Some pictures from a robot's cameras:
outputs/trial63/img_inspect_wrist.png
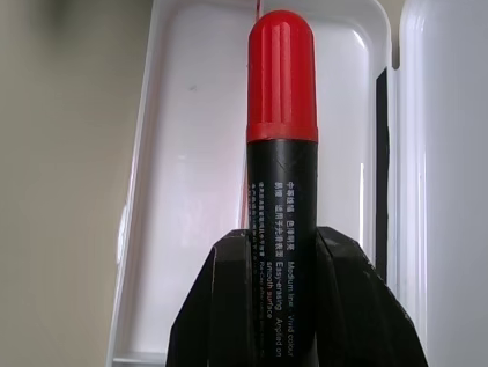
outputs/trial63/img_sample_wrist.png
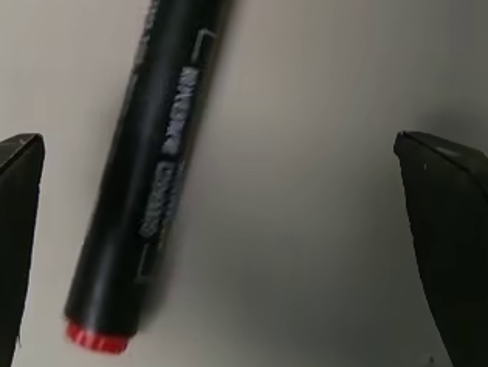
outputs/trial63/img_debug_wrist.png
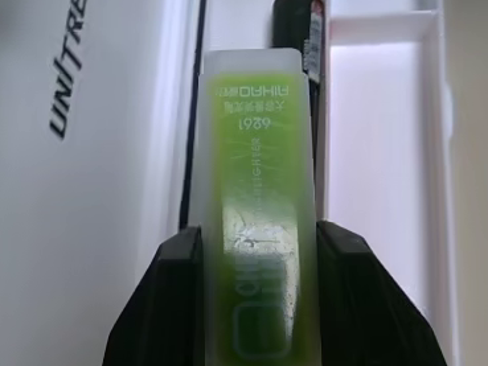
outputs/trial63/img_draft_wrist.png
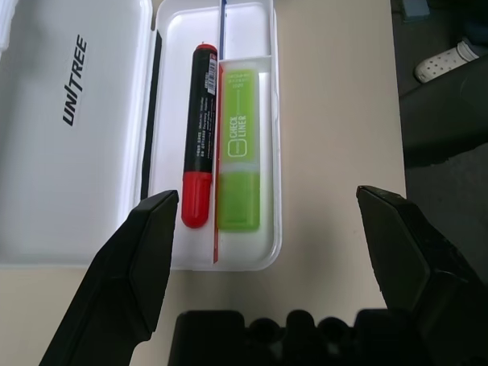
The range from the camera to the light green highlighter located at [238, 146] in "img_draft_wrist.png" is 8 inches.
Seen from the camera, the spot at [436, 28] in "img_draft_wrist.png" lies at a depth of 40 inches.
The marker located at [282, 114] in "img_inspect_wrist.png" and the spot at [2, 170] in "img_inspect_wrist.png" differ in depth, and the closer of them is the marker located at [282, 114] in "img_inspect_wrist.png".
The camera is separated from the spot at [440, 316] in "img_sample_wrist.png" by 4 inches.
